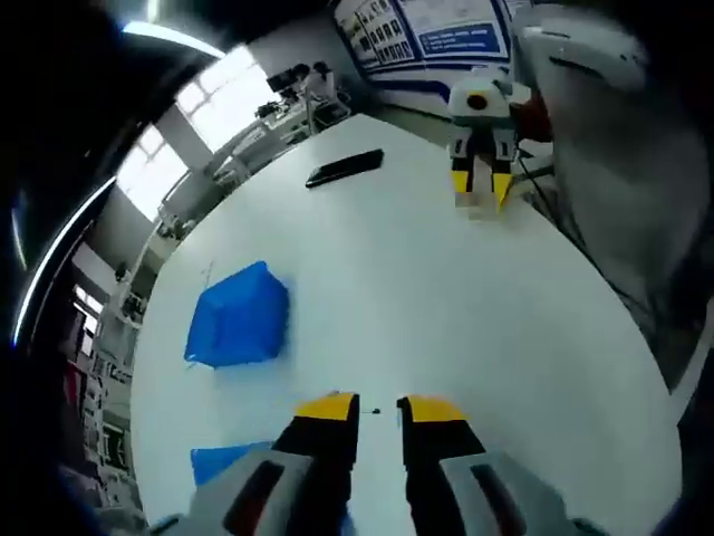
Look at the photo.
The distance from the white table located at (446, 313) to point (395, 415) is eleven centimetres.
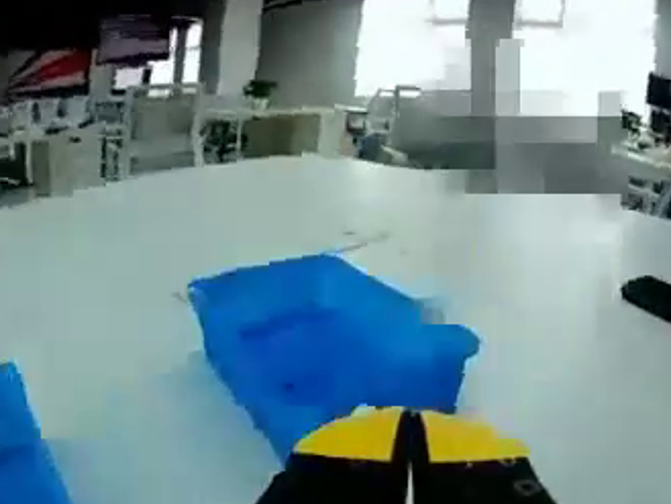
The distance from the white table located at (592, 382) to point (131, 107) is two hundred twenty-nine centimetres.
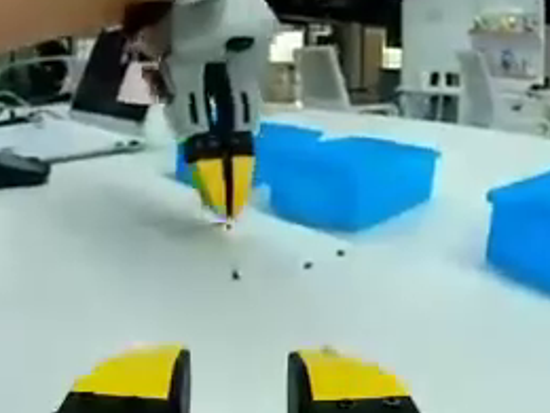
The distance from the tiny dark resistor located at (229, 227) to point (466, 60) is two hundred thirty-three centimetres.
